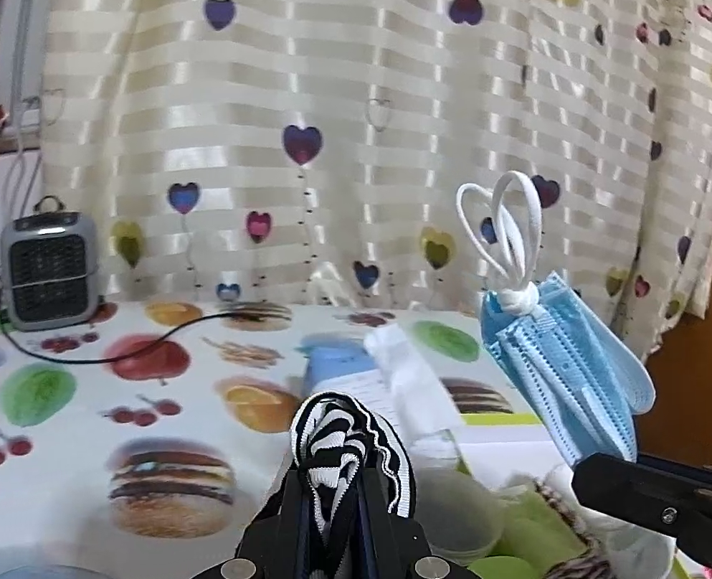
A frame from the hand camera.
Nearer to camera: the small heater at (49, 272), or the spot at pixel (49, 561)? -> The spot at pixel (49, 561) is the nearer one.
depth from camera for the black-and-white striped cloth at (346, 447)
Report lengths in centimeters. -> Its depth is about 11.1 centimeters.
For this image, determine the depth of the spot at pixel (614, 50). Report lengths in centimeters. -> Close to 67.3 centimeters.
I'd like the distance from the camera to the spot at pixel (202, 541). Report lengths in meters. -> I'd say 0.232 meters.
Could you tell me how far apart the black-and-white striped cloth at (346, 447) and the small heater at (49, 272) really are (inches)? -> My estimate is 17.5 inches.
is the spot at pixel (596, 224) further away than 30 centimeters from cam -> Yes
